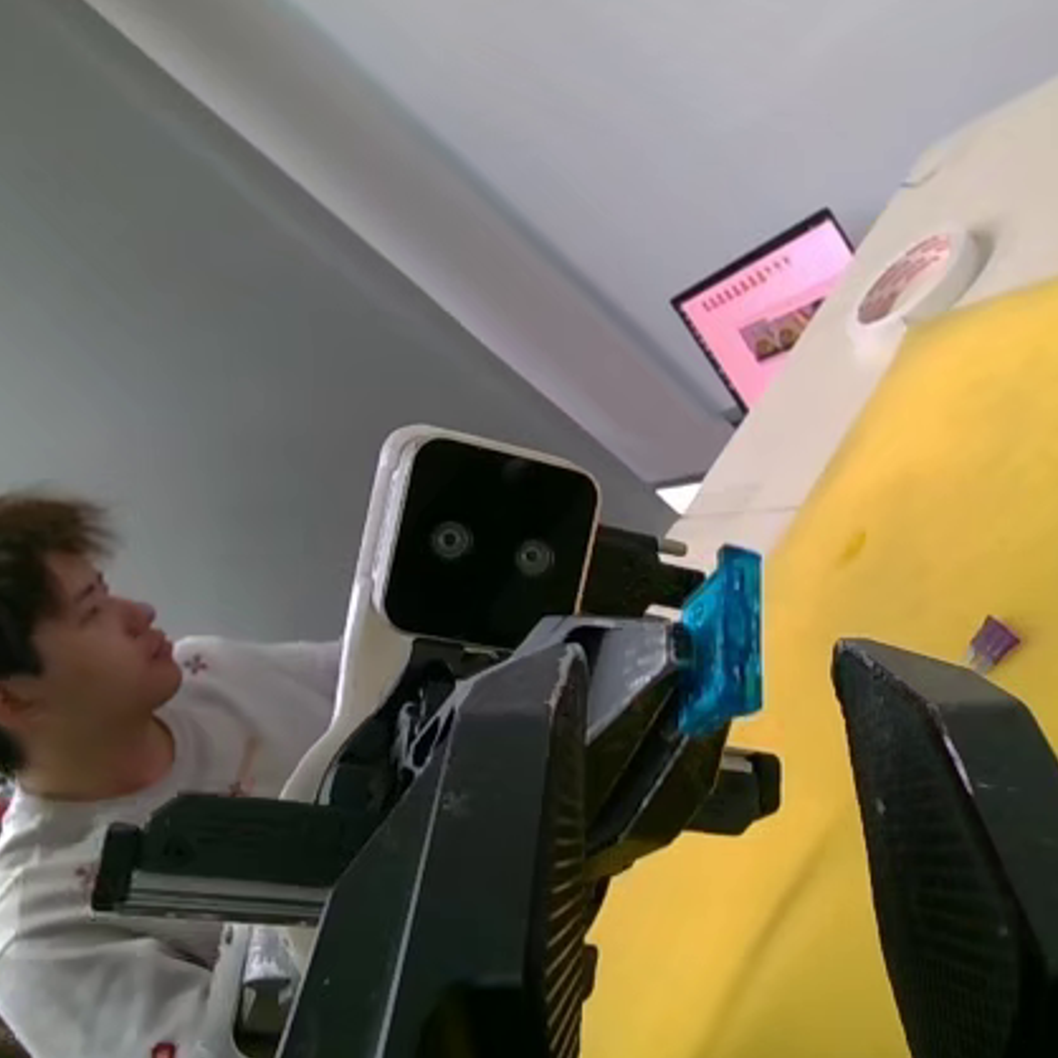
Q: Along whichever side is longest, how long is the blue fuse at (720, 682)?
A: 18 mm
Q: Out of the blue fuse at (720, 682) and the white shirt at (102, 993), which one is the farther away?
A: The white shirt
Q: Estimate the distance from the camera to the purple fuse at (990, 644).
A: 359 mm
